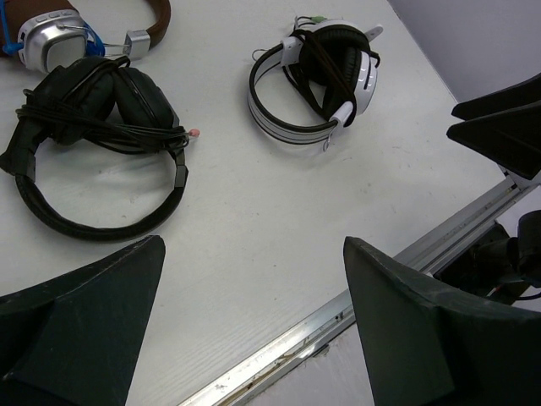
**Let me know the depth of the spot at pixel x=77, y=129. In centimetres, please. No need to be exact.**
Depth: 30 centimetres.

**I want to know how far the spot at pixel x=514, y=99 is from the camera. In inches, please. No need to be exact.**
14 inches, roughly.

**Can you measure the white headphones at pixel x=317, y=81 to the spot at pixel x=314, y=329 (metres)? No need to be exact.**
Approximately 0.35 metres.

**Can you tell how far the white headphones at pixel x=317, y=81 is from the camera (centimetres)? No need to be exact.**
It's 50 centimetres away.

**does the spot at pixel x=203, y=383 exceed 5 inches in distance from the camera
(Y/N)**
Y

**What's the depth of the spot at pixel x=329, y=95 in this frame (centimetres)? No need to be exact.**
Close to 47 centimetres.

